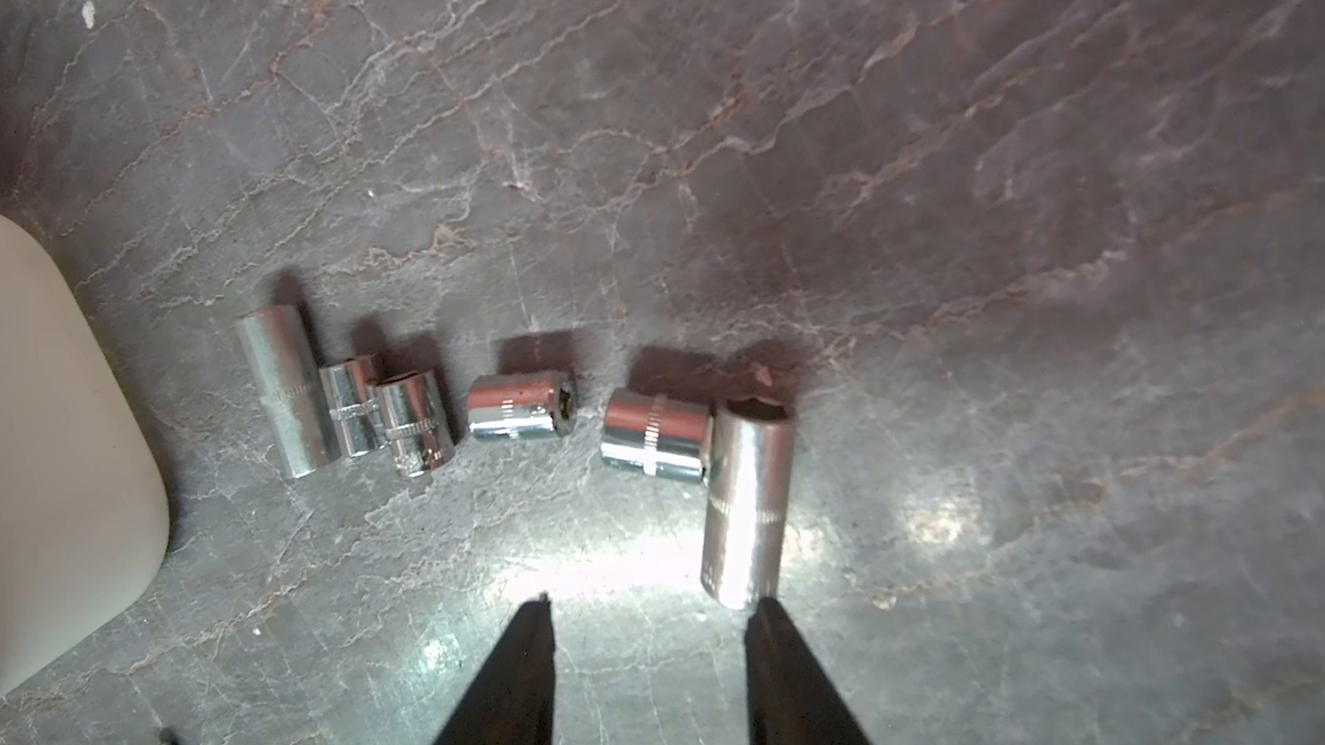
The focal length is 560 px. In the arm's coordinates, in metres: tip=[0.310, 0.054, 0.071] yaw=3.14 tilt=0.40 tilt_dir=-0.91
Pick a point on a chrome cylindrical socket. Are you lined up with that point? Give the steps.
Chrome cylindrical socket: pixel (754, 428)
Spot straight below the gripper: (696, 500)
Gap right in the image ≈ 0.014 m
Gap up in the image ≈ 0.021 m
Image right, in the arm's axes = (cos(yaw), sin(yaw)) = (cos(3.14), sin(3.14)) = (-1.000, 0.002)
Image up, in the arm's axes = (-sin(yaw), cos(yaw)) = (-0.002, -1.000)
Move = gap right × image right + gap up × image up = 0.014 × (-1.000, 0.002) + 0.021 × (-0.002, -1.000) = (-0.014, -0.021) m
Target = tip + move = (0.310, 0.054) + (-0.014, -0.021) = (0.296, 0.033) m
Length of the move = √((-0.014)² + (-0.021)²) = 0.025 m
Lined up (within 0.02 m)? 0.025 ≥ 0.02, so no
